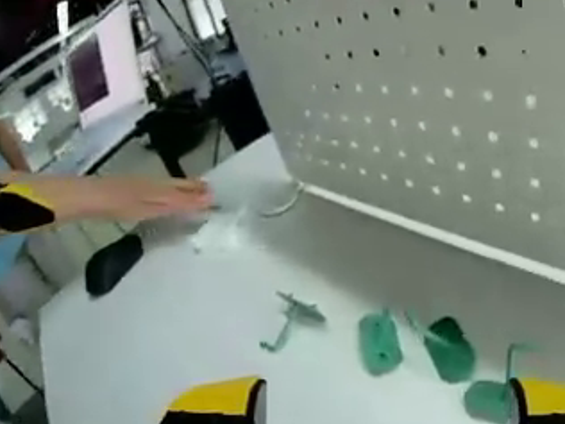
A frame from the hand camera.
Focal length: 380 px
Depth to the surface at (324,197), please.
404 mm
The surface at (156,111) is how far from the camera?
707 mm
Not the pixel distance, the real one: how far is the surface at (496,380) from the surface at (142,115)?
710 mm
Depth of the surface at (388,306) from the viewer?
252 mm
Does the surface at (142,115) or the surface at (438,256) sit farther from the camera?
the surface at (142,115)
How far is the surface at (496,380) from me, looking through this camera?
172 mm
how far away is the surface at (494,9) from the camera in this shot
140 mm
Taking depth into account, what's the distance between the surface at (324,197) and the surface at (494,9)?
281 mm
